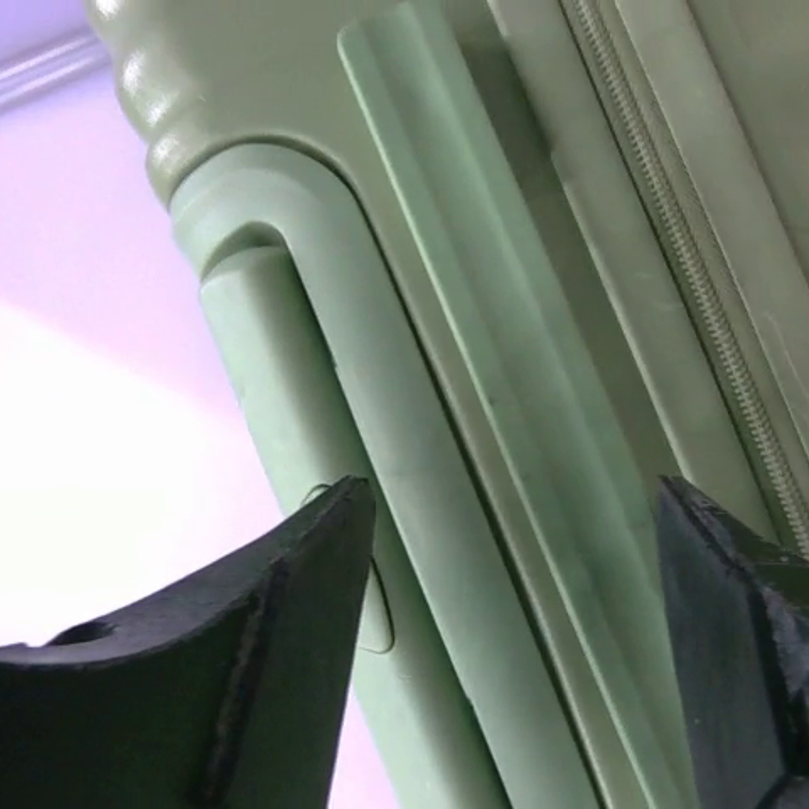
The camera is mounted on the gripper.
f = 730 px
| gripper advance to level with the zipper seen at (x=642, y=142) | 7.7 cm |
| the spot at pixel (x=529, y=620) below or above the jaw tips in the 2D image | below |
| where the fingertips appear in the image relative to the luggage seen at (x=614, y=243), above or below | below |
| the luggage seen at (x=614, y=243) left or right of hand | right |
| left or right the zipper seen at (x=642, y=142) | right |
